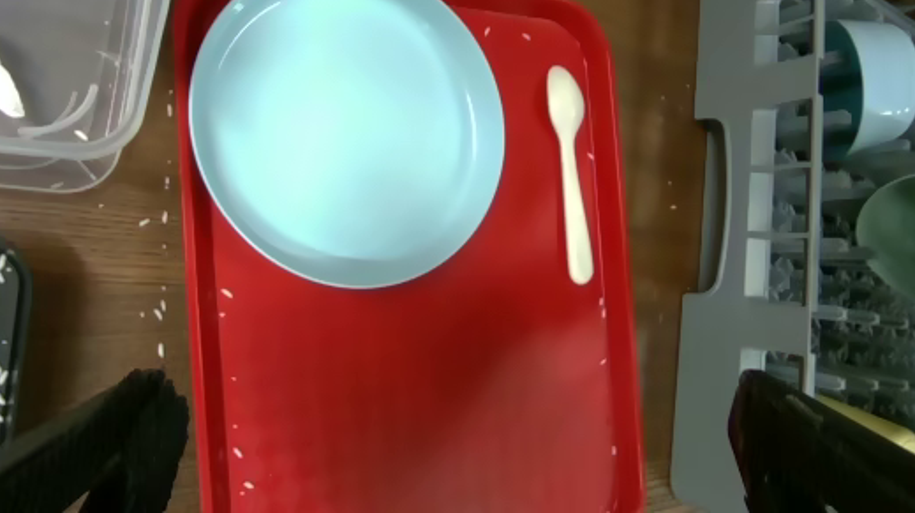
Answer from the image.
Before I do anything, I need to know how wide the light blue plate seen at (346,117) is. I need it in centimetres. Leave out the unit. 18.3
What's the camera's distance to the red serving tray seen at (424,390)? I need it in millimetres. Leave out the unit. 350
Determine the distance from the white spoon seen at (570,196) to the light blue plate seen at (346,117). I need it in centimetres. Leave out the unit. 17.2
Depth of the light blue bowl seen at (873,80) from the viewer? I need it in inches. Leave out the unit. 17.0
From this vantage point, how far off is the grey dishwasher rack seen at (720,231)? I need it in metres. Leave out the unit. 0.474
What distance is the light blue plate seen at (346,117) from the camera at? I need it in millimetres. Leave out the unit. 331
